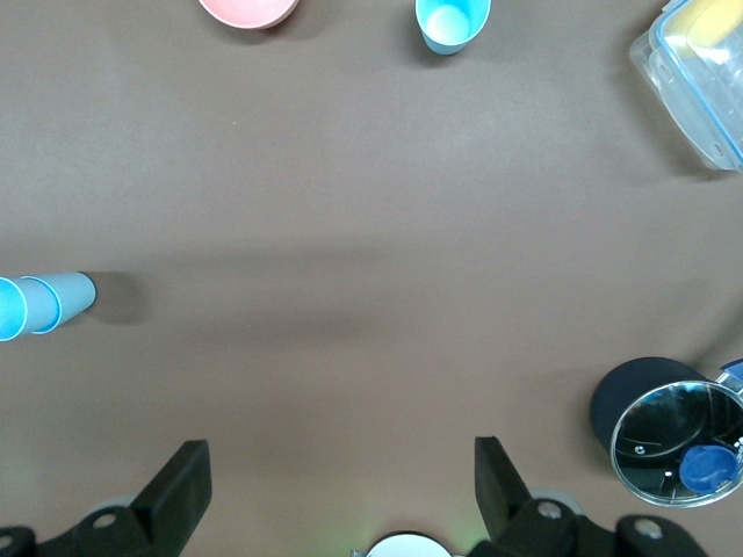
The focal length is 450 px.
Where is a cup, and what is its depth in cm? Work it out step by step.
Location: (449, 23)
Endpoints: (420, 27), (481, 27)
Size in the image = 481 - 420 = 61 px
Real size ≈ 6.9 cm
Distance from the camera = focal length × real size / size in the image = 450 × 6.9 / 61 = 50.9 cm
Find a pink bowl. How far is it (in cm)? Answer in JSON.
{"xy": [246, 20], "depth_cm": 53.9}
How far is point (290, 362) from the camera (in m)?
0.652
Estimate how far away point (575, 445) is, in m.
0.649
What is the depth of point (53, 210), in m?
0.627
